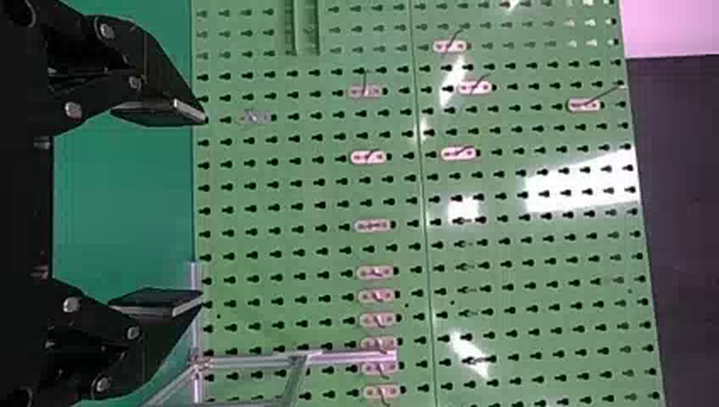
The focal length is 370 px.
- Guess how far the surface at (280,175) is from the lens.
a: 31.4 inches
b: 66.1 inches
- a
- Could you estimate how far the surface at (270,245) is from the camera?
a: 5.2 inches
b: 30.9 inches
c: 17.0 inches
d: 9.4 inches
- b
- camera to the surface at (287,204) distance pls
a: 67.6 inches
b: 31.2 inches
- b
- Estimate the camera's range to the surface at (663,341).
a: 34.3 inches
b: 22.3 inches
- a
- Tell me how far into the scene the surface at (431,338) sits, measured from the camera.
a: 30.7 inches
b: 16.8 inches
- a
- What's the depth of the surface at (411,206) in this frame?
a: 18.9 inches
b: 31.6 inches
- b
- Give me the range from the camera to the surface at (299,87).
a: 32.0 inches
b: 49.4 inches
c: 13.4 inches
d: 20.7 inches
- a
